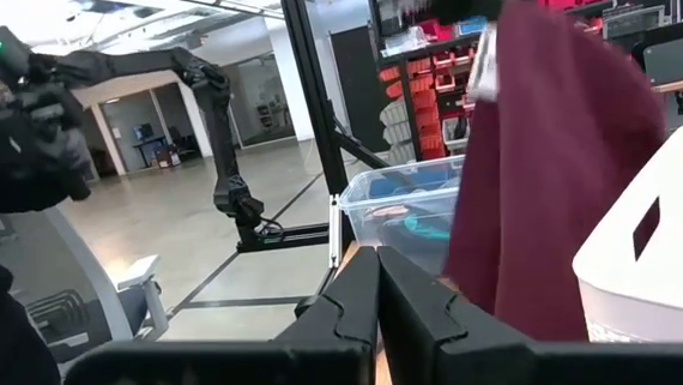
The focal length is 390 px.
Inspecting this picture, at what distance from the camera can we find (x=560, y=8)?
1.984 m

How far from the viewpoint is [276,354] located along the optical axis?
0.115 ft

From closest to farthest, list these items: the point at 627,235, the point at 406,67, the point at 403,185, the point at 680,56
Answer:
the point at 627,235
the point at 403,185
the point at 680,56
the point at 406,67

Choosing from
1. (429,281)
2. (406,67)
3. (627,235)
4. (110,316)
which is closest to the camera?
(429,281)

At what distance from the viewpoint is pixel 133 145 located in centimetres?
544.7

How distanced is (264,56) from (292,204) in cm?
251.1

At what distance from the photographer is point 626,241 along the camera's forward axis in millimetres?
237

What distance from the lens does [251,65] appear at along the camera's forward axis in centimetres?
546.6

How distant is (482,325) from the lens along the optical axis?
0.061 meters

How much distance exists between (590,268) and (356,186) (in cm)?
52.8

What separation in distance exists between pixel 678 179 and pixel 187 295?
108.53 inches

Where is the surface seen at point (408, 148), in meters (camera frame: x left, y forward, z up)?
(-0.480, 2.822, 0.321)

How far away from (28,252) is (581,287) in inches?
58.74

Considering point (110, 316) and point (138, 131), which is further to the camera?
point (138, 131)

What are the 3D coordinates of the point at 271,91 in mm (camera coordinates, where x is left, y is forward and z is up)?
(1008, 5538, 1441)

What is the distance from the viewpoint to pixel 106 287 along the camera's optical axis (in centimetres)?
124.3

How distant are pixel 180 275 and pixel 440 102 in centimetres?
227.2

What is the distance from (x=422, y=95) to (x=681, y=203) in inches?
96.97

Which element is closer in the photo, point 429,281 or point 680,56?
point 429,281

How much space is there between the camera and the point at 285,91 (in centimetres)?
551.4

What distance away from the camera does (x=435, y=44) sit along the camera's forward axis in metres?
2.306

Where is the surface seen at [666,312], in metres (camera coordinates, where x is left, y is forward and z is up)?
(-0.132, 0.157, -0.049)

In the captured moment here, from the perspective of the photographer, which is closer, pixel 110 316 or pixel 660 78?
pixel 110 316
